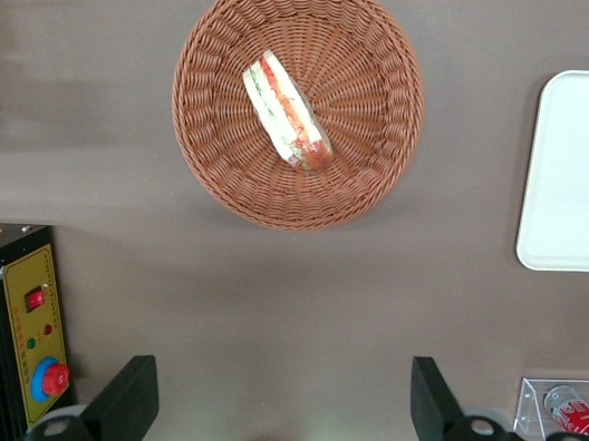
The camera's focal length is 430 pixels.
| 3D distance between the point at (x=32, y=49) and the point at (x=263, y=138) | 30.8 centimetres |
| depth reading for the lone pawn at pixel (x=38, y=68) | not in view |
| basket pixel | (x=367, y=164) |
